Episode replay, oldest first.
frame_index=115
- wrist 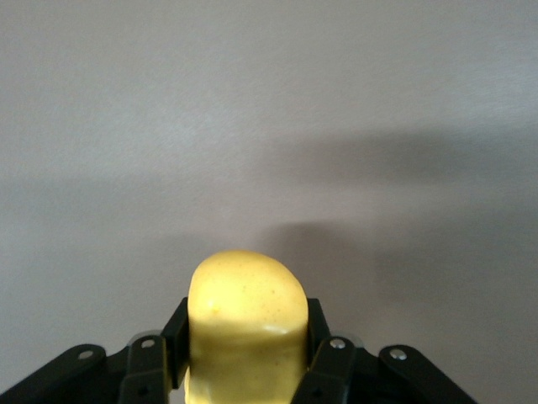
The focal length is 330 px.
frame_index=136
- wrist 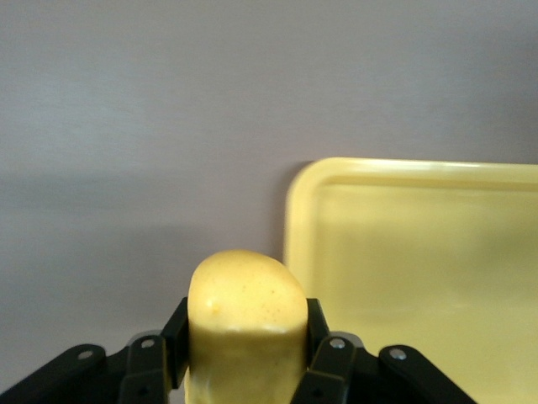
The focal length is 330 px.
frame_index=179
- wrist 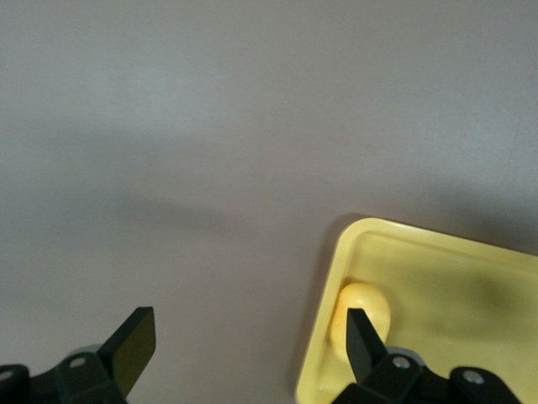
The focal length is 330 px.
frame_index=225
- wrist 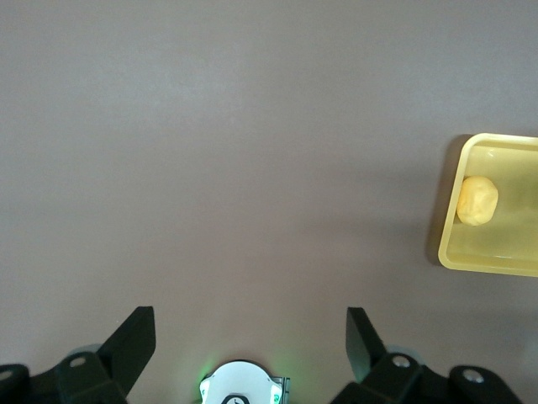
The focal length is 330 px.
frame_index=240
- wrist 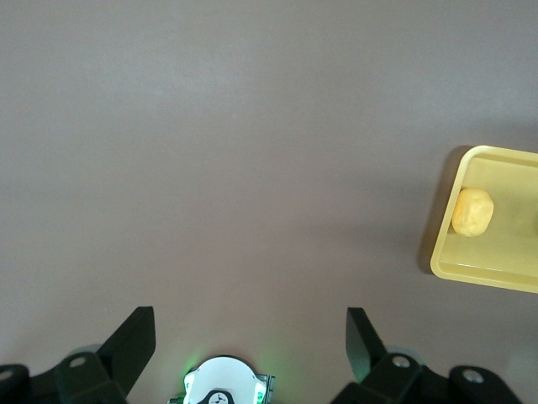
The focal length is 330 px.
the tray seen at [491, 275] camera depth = 0.65 m
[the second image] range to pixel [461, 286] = 0.30 m
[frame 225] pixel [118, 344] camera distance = 0.12 m
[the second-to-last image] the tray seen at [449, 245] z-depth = 0.65 m
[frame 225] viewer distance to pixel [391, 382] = 0.09 m
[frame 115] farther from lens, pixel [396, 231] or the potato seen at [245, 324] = pixel [396, 231]
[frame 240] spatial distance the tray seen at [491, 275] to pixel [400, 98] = 0.40 m
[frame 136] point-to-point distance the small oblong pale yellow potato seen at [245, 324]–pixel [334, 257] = 0.18 m
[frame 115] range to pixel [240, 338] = 0.13 m
